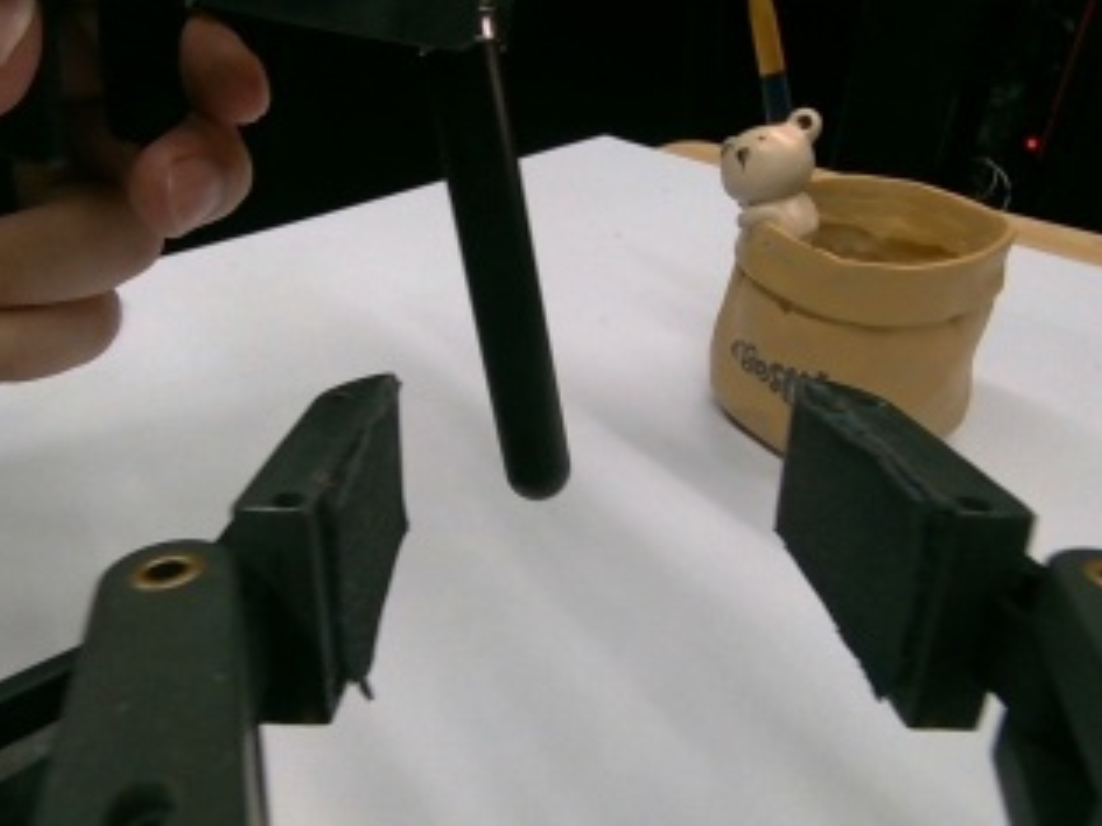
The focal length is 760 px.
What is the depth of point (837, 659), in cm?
19.1
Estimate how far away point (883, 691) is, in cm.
8.0
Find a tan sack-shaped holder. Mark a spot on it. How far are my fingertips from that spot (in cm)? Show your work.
Where the fingertips would meet: at (587, 450), depth: about 11.2 cm
Tan sack-shaped holder: at (855, 309), depth: about 21.2 cm
Ahead = object depth - fingertip depth = 21.2 - 11.2 = 10.0 cm
Right of the fingertips: about 8.3 cm
Down from the fingertips: about -3.3 cm
Straight-line distance = sqrt(ahead^2 + right^2 + down^2) = sqrt(10.0^2 + 8.3^2 + (-3.3)^2) = 13.4 cm
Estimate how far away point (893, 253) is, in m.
0.258
